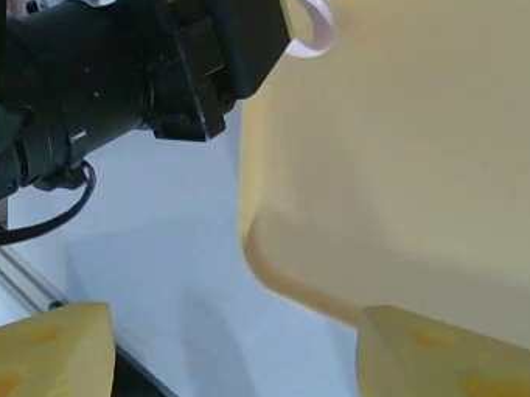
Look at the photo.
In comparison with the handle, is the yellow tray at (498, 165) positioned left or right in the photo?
right
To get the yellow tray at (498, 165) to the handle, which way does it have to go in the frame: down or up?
up
